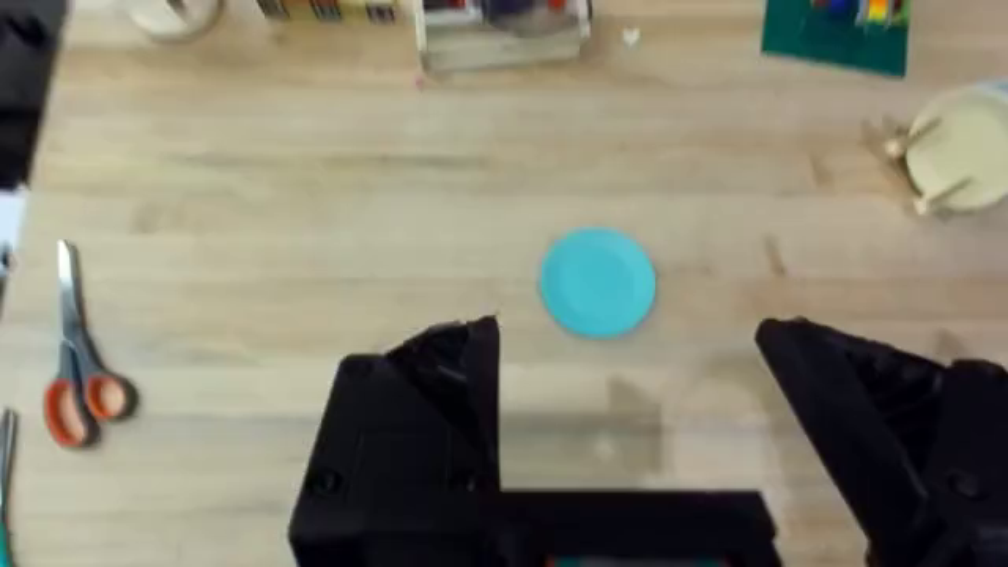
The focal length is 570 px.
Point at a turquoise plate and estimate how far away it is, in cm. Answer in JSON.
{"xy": [597, 284], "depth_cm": 57.7}
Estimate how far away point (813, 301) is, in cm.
57.7
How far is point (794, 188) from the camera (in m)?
0.61
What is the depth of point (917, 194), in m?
0.61
